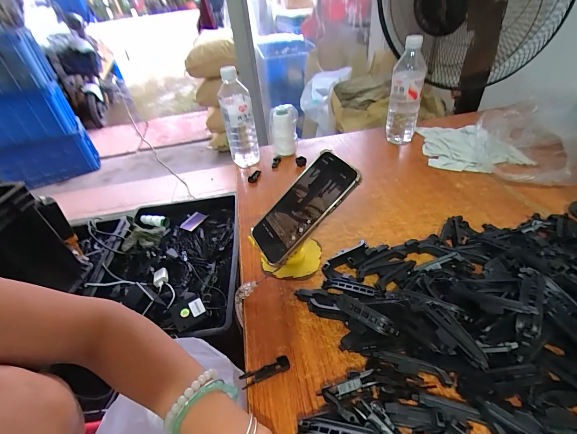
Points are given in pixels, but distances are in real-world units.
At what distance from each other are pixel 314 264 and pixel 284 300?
0.240ft

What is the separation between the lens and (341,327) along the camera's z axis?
0.349 meters

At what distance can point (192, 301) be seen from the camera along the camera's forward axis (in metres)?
0.715

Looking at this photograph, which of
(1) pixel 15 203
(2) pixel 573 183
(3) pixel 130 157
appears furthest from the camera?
(3) pixel 130 157

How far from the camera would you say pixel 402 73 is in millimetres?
661

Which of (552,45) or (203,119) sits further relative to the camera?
(203,119)

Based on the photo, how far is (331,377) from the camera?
12.07 inches

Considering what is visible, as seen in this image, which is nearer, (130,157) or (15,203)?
(15,203)

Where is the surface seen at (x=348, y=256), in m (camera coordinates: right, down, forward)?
(0.088, 0.059, 0.419)

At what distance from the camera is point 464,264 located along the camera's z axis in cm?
38.6

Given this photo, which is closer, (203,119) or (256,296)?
(256,296)

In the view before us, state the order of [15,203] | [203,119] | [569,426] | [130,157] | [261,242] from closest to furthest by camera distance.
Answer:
[569,426] < [261,242] < [15,203] < [130,157] < [203,119]

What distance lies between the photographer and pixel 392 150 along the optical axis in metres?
0.695

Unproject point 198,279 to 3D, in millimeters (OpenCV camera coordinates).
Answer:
(-274, 190, 864)

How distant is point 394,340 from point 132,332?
27.2 centimetres

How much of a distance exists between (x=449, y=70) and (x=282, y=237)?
0.744 metres

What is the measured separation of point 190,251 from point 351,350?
2.609 ft

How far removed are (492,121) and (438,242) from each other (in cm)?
52.1

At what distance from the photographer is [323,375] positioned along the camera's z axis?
0.308m

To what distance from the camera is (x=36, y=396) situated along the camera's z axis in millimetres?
199

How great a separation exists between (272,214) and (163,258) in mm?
664

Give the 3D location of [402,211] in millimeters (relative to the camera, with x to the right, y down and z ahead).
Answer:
(207, -10, 516)

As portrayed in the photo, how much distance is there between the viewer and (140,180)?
204.7cm
